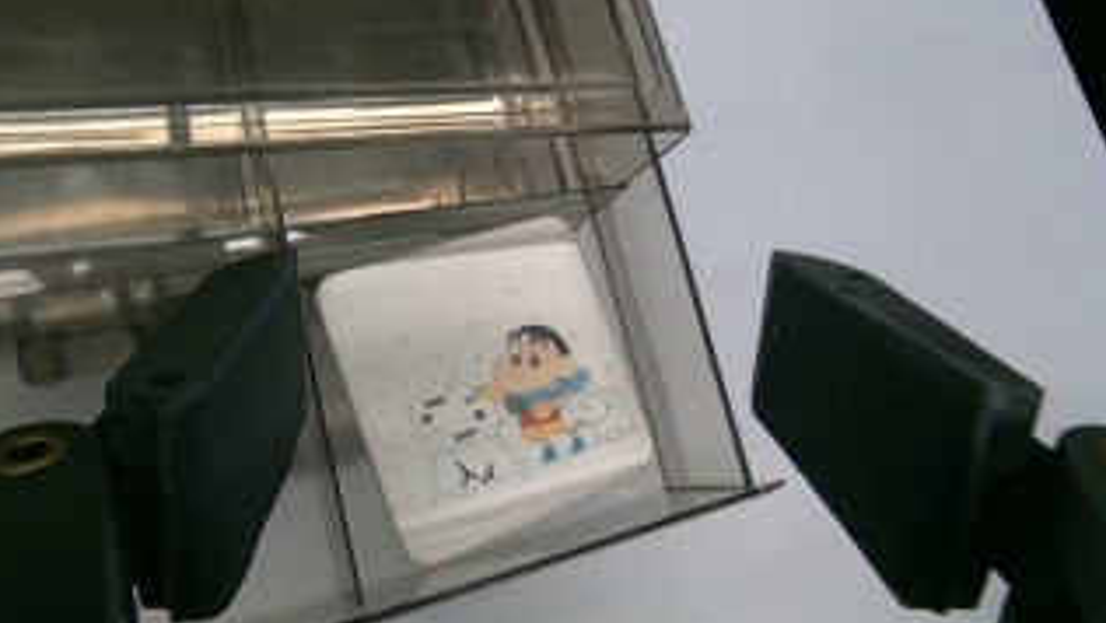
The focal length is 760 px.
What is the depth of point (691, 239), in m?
0.272
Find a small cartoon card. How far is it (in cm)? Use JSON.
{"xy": [477, 348], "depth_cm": 15.1}
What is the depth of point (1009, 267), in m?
0.325
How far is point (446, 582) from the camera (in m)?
0.129
